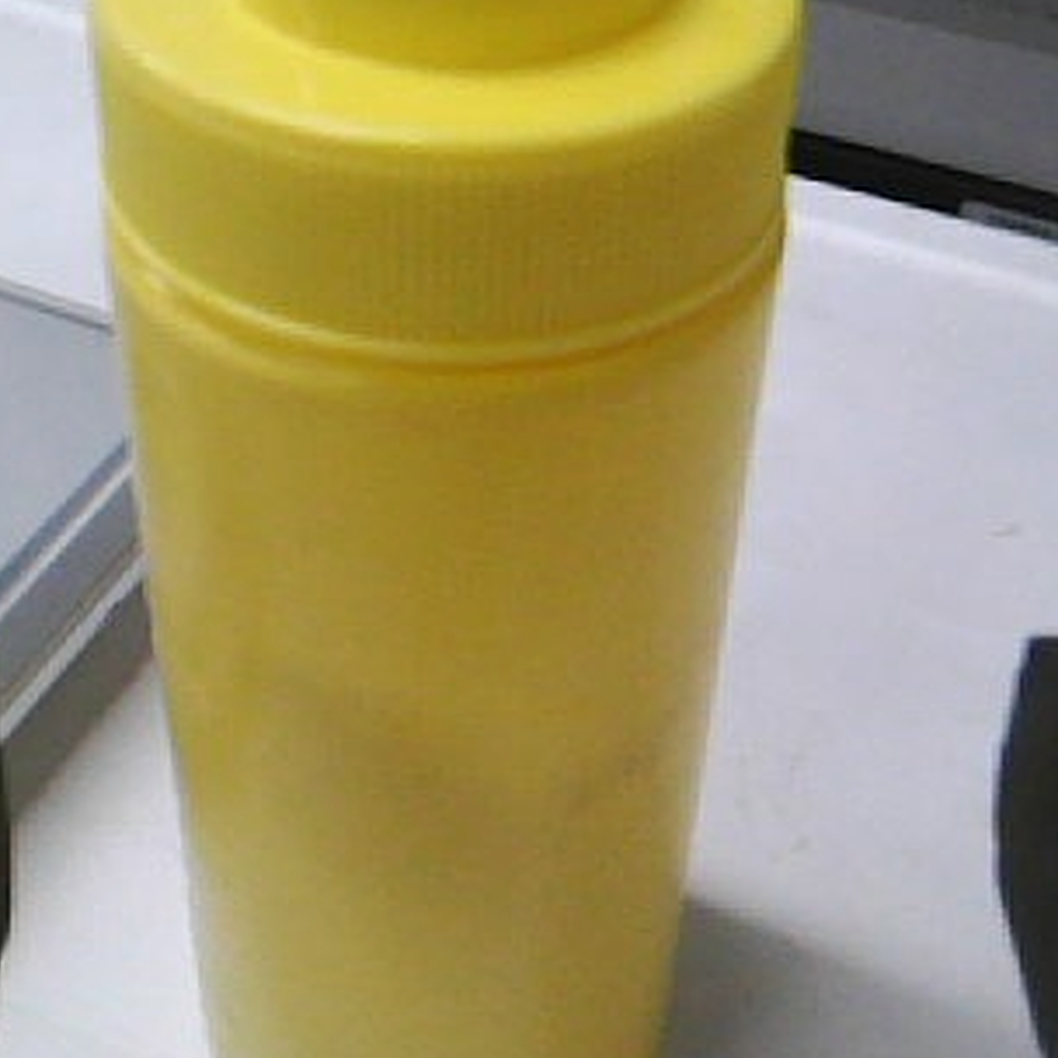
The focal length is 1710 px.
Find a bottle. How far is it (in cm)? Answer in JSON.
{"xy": [447, 67], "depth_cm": 12.9}
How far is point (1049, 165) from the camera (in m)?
0.40
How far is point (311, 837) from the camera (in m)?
0.17
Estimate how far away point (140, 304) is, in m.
0.14
